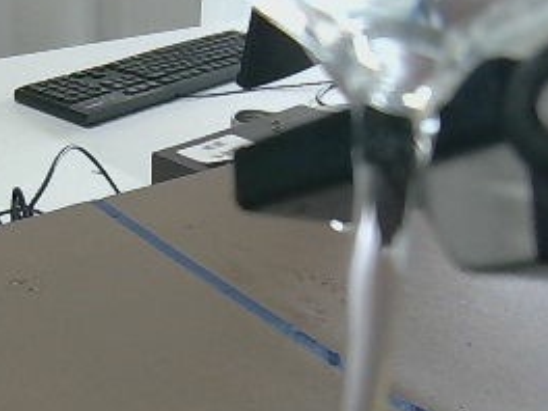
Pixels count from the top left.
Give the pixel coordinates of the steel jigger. not in view
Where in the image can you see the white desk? column 30, row 131
